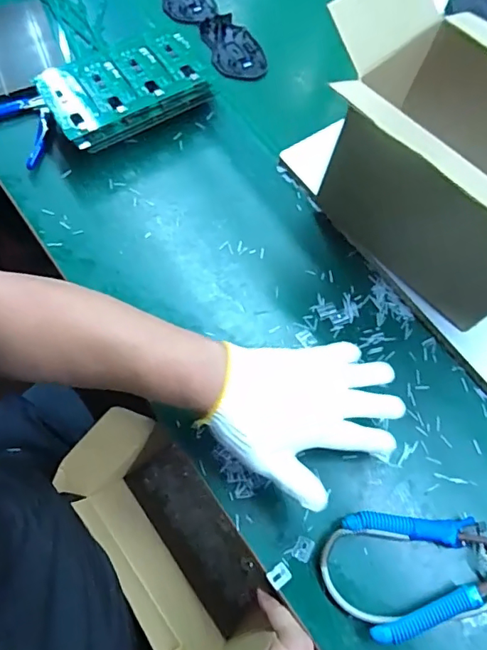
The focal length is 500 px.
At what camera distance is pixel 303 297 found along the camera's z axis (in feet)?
1.846

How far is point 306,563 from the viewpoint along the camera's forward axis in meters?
0.452

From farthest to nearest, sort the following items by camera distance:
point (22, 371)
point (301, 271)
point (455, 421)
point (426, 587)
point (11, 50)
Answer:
1. point (11, 50)
2. point (301, 271)
3. point (455, 421)
4. point (426, 587)
5. point (22, 371)

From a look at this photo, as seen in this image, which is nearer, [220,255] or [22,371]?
[22,371]

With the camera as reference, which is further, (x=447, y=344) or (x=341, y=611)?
(x=447, y=344)

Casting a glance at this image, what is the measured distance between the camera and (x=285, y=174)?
2.065ft

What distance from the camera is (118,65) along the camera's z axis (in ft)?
1.948

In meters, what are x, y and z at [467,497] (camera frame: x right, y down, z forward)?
(0.219, 0.169, 0.491)

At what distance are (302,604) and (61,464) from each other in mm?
262

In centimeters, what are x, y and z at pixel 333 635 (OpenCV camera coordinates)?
(8.0, 27.7, 43.2)

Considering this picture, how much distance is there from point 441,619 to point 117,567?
301mm

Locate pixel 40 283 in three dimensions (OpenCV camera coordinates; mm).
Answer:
(-173, -35, 416)

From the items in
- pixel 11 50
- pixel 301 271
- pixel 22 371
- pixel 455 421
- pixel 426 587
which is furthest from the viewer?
pixel 11 50

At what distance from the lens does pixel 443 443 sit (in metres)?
0.512

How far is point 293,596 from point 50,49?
702 mm

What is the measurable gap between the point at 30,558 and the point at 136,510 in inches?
10.26

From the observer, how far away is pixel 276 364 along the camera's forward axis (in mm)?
461

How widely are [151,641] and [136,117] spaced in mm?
555

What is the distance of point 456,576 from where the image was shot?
0.465m

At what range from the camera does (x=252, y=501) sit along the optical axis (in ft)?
1.542

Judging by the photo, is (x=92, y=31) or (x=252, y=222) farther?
(x=92, y=31)

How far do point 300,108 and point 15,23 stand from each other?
2.227ft

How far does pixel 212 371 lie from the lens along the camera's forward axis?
41.1 centimetres
